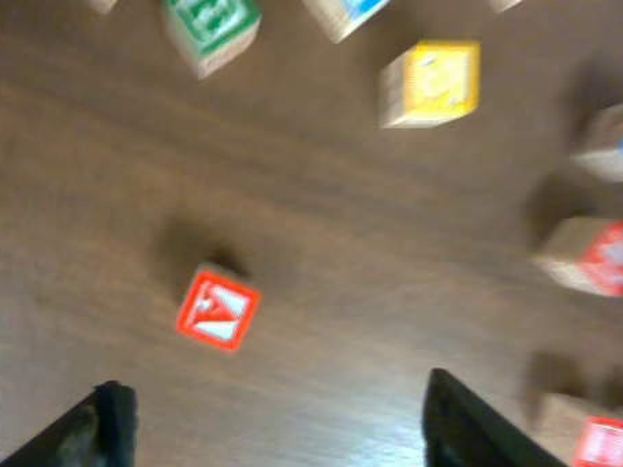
One statement says the green-faced cube at (211, 25) is right of the image centre; another says it is left. Which should be rejected, the first or the second? -> the first
Tearing strips off a print of this image starting at its bottom, which of the red-faced cube at (219, 306) or the green-faced cube at (211, 25) is torn away first? -> the red-faced cube
Does a leftward nudge carry the green-faced cube at (211, 25) away from the centre or toward the centre of the image? -> away from the centre
